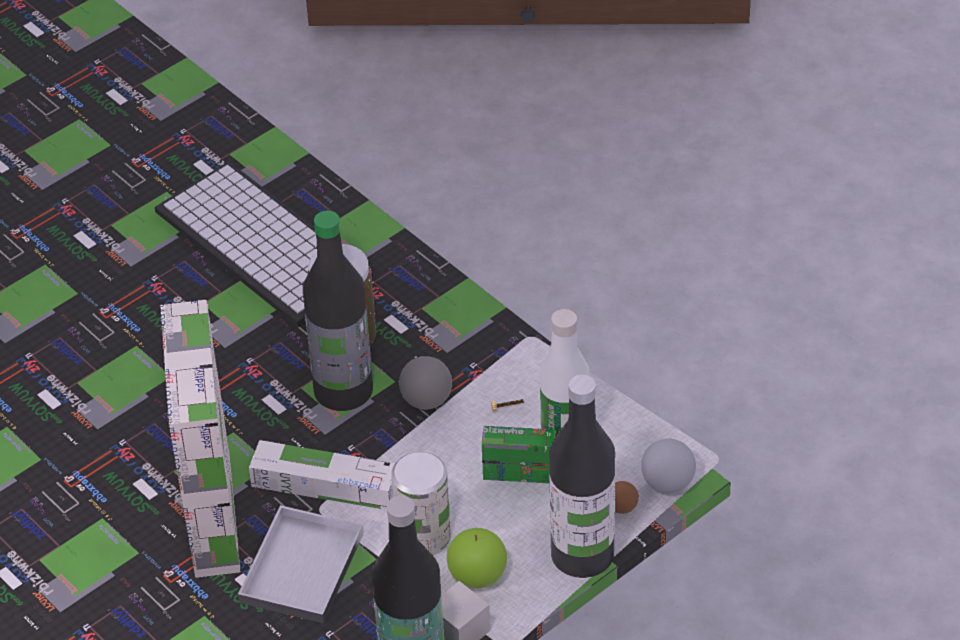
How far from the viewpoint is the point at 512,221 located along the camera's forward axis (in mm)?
4713

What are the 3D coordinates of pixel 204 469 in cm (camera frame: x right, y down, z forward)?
(-31.5, 17.1, 308.0)

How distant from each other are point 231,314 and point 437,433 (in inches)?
13.62

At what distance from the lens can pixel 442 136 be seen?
486.9 centimetres

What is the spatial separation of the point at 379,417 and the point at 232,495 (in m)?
0.23

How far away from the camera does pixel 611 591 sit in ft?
13.60

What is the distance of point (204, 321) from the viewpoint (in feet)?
10.25

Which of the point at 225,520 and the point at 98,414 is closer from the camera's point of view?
the point at 225,520

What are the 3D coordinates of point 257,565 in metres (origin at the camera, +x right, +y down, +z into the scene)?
(-0.266, 0.294, 3.221)

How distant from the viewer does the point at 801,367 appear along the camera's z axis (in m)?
4.46

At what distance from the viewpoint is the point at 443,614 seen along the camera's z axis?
3108 millimetres

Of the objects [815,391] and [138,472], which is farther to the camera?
[815,391]

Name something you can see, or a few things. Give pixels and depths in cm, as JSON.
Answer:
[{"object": "bottle", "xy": [406, 581], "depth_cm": 294.5}]

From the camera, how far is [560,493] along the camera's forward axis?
10.182ft

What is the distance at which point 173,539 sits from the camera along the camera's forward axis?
326.1 centimetres

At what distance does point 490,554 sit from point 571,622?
97.9 cm

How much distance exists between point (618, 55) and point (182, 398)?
7.002ft

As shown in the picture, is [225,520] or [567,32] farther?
[567,32]
